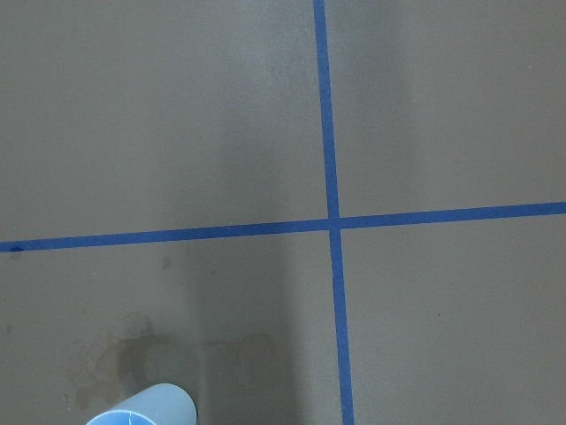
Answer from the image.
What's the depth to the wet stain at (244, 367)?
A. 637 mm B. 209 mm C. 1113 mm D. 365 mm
D
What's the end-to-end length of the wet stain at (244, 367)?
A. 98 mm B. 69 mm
B
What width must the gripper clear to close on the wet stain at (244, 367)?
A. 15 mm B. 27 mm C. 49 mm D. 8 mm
C
